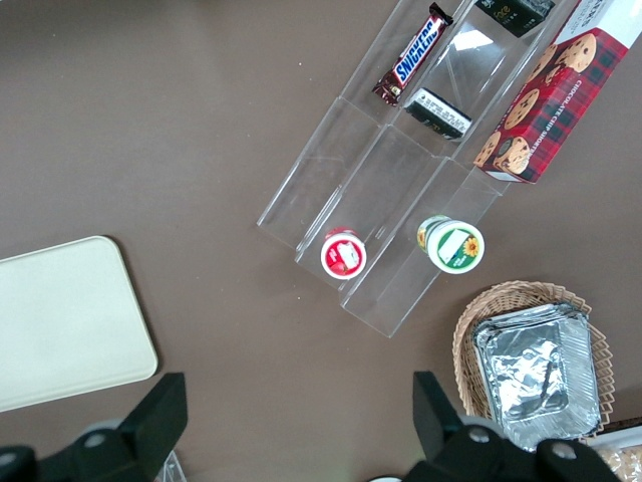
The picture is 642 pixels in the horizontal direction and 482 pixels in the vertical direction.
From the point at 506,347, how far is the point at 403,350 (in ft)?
0.50

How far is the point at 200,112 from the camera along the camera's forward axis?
1.895 ft

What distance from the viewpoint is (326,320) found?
24.81 inches

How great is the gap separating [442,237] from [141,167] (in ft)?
1.48

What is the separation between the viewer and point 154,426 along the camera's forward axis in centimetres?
11.7

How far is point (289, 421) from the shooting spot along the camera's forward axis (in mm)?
662

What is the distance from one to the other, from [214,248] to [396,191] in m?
0.29

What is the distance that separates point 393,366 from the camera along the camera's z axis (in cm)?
64.2

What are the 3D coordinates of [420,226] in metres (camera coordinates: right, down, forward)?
(0.114, -0.014, 0.485)

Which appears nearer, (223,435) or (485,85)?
(485,85)

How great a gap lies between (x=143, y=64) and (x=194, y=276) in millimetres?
315

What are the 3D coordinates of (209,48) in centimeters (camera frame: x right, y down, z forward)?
(-16.6, -26.6, 56.1)

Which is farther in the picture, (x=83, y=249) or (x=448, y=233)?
(x=83, y=249)

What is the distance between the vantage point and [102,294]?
629 mm

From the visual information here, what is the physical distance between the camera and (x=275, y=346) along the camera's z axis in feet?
2.10

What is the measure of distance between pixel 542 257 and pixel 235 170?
48.3cm

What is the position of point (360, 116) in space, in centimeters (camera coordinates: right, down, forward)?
(4.8, -17.5, 57.6)

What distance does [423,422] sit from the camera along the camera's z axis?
0.13 metres

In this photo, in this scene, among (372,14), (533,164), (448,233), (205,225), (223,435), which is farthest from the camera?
(223,435)

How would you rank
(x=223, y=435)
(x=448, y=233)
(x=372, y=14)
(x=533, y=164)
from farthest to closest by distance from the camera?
(x=223, y=435)
(x=372, y=14)
(x=533, y=164)
(x=448, y=233)

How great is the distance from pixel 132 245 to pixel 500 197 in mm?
555

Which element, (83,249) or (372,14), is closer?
(372,14)

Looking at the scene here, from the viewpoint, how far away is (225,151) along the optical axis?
0.59m
